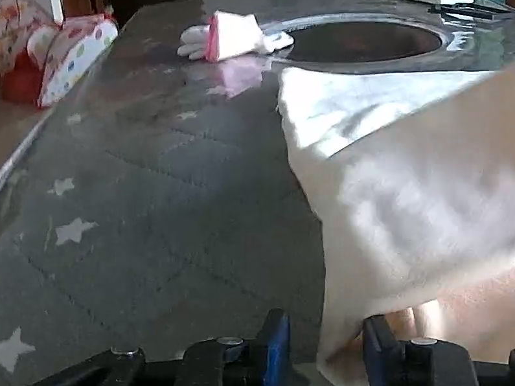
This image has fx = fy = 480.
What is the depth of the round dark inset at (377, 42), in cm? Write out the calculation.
Physical size ≈ 18.5 cm
Opposite edges: (294, 42), (442, 42)
Apparent size = 442 - 294 = 148 px
Distance from the camera = focal length × physical size / apparent size = 480 × 18.5 / 148 = 60.0 cm
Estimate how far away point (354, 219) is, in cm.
18.5
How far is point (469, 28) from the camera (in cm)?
62.2
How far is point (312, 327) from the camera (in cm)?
18.5
